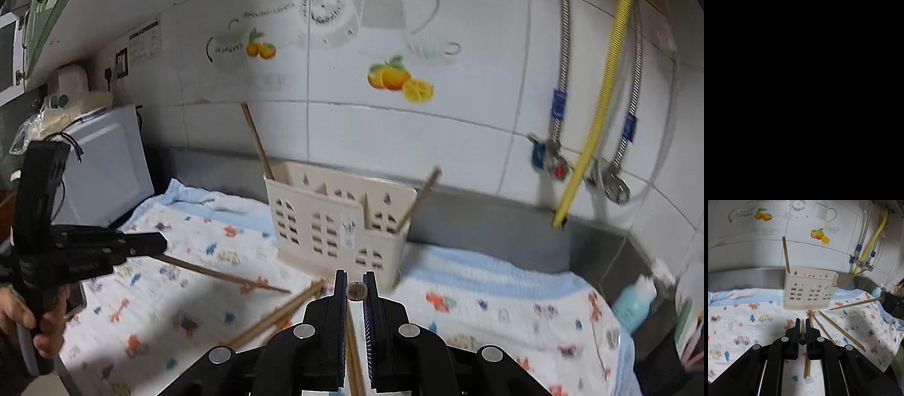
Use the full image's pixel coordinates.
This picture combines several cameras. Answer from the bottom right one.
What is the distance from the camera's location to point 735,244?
22.6cm

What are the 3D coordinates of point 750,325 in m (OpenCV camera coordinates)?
(-0.173, 0.086, 0.247)

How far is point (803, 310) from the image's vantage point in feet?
1.16

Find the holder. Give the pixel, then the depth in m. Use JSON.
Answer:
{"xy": [809, 293], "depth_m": 0.312}

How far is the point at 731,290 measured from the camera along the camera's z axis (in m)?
0.29

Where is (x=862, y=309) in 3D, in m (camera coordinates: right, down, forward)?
(0.317, 0.063, 0.450)

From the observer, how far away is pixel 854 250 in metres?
0.43

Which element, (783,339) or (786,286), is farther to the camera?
(786,286)

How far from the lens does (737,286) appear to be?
31.0cm

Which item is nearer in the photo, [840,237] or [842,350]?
[842,350]

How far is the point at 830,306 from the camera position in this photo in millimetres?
409

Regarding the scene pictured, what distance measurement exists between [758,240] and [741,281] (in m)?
0.17

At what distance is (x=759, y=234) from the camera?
0.25 meters

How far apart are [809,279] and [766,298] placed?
0.651 feet

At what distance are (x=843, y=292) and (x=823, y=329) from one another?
325 millimetres

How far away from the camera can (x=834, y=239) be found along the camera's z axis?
35.9 centimetres

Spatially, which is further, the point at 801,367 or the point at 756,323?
the point at 756,323

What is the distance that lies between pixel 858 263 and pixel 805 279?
1.134 ft
